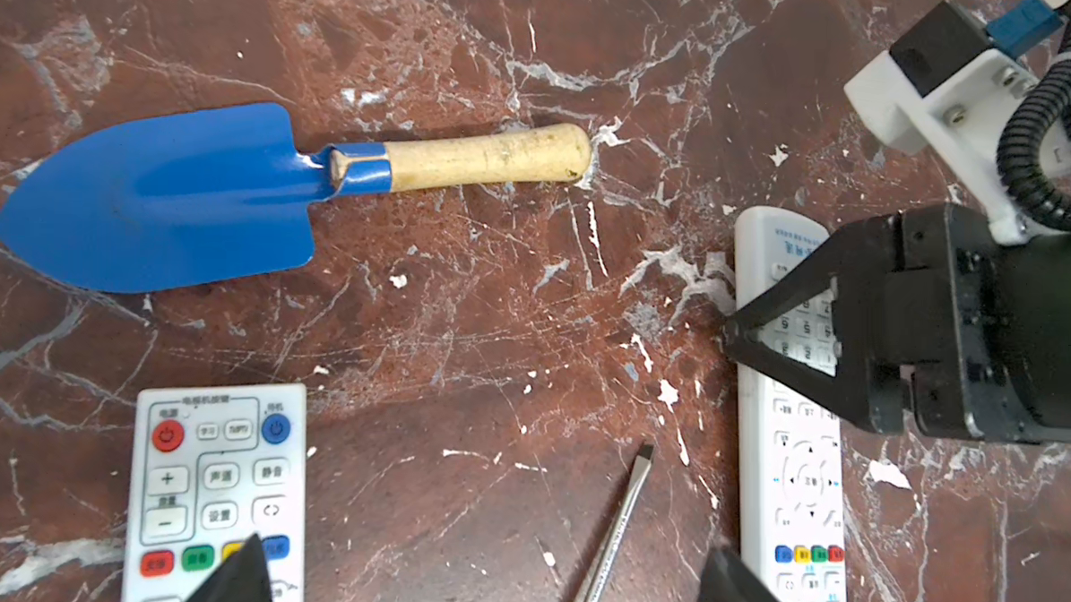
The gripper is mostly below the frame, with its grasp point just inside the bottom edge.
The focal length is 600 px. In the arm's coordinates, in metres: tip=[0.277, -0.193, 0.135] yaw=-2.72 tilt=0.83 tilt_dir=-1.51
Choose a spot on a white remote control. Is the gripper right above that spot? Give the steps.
White remote control: at (218, 446)
Spot straight below the gripper: (341, 507)
Offset right in the image ≈ -0.041 m
Offset up in the image ≈ 0.019 m
Image right, in the arm's axes = (cos(yaw), sin(yaw)) = (cos(-2.72), sin(-2.72)) = (-0.912, -0.409)
Image up, in the arm's axes = (-sin(yaw), cos(yaw)) = (0.409, -0.912)
Move = offset right × image right + offset up × image up = -0.041 × (-0.912, -0.409) + 0.019 × (0.409, -0.912) = (0.045, -0.001) m
Goal = tip + move = (0.277, -0.193) + (0.045, -0.001) = (0.322, -0.194) m
Distance to move = √(0.045² + (-0.001)²) = 0.045 m
Lined up (within 0.02 m)? 0.045 ≥ 0.02, so no
